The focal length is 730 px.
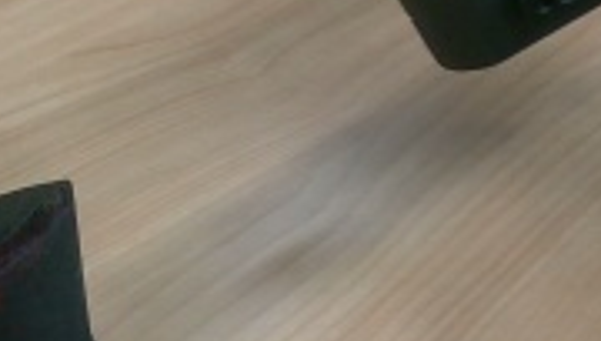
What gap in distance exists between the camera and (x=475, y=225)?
9.79 inches

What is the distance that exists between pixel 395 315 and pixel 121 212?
0.09m

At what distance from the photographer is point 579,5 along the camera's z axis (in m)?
0.12

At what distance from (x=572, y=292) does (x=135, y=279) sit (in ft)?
0.47

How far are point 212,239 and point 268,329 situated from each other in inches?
1.42

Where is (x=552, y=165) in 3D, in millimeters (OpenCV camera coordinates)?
(97, -2, 271)

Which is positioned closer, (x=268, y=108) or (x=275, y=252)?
(x=275, y=252)

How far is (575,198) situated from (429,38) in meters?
0.16

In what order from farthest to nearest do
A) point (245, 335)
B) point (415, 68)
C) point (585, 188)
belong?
point (415, 68) > point (585, 188) > point (245, 335)

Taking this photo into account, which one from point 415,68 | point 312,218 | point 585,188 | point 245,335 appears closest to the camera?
point 245,335

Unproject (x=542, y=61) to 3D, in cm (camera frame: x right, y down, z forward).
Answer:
(10.5, -4.7, 30.6)

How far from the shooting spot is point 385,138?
10.58 inches

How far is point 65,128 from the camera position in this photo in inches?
10.02

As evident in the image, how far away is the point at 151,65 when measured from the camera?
10.92 inches

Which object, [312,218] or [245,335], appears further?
[312,218]

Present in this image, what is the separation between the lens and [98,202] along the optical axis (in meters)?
0.24

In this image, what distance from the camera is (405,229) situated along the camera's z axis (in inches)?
9.63

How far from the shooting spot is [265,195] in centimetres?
24.7

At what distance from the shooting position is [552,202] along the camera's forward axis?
25.9 cm

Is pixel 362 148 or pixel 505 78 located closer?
pixel 362 148

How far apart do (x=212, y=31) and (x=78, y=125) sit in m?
0.07

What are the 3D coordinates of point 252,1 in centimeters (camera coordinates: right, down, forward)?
(-1.9, -7.0, 30.7)

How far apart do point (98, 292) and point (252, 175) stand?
6.4 centimetres
